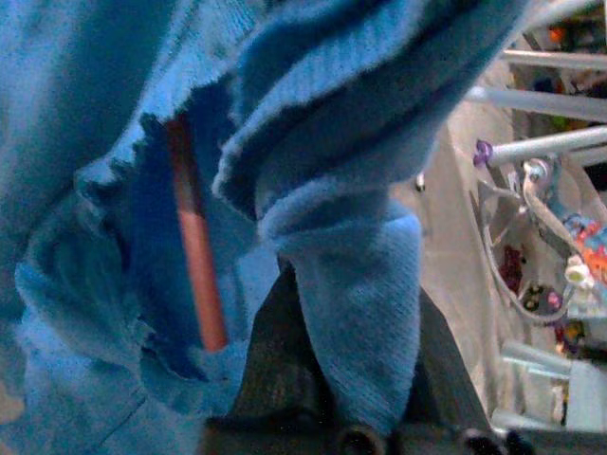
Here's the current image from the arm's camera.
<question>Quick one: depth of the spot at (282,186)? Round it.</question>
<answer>Depth: 6 cm.</answer>
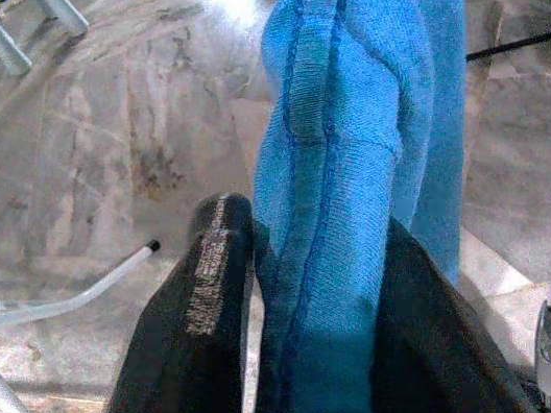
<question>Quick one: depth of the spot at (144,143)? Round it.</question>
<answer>Depth: 114 cm.</answer>
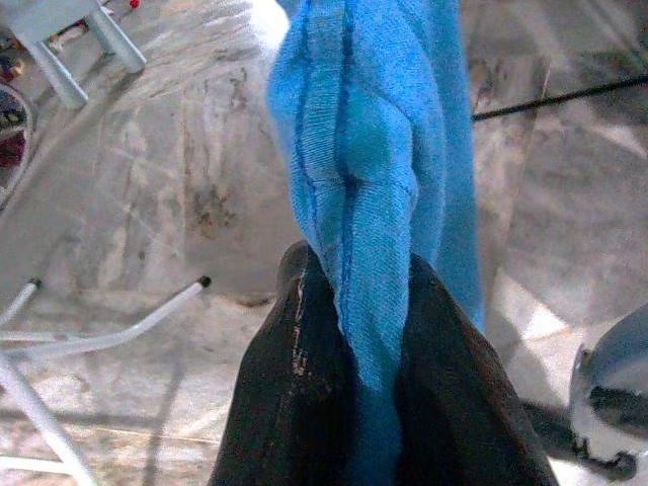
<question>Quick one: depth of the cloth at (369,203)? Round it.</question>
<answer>Depth: 7 cm.</answer>
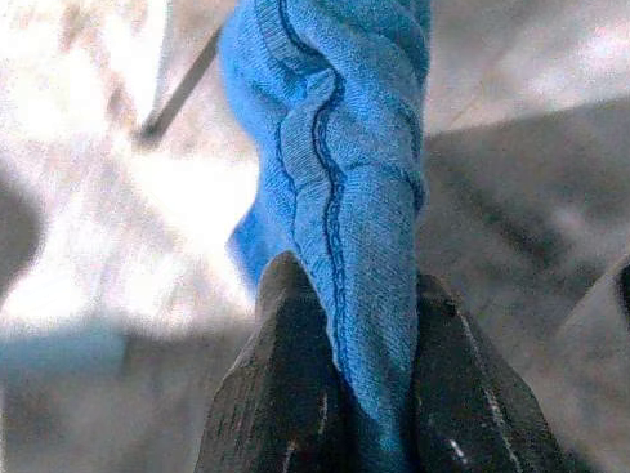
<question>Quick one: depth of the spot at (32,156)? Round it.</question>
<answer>Depth: 84 cm.</answer>
